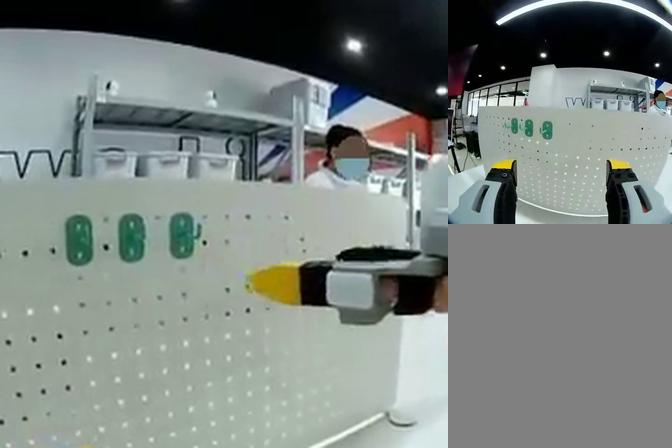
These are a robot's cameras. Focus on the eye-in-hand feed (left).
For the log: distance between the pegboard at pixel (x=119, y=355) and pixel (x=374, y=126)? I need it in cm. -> Approximately 434.9 cm.
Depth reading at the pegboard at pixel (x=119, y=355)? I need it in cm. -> Approximately 35.2 cm.
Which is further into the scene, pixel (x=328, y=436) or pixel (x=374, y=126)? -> Pixel (x=374, y=126).
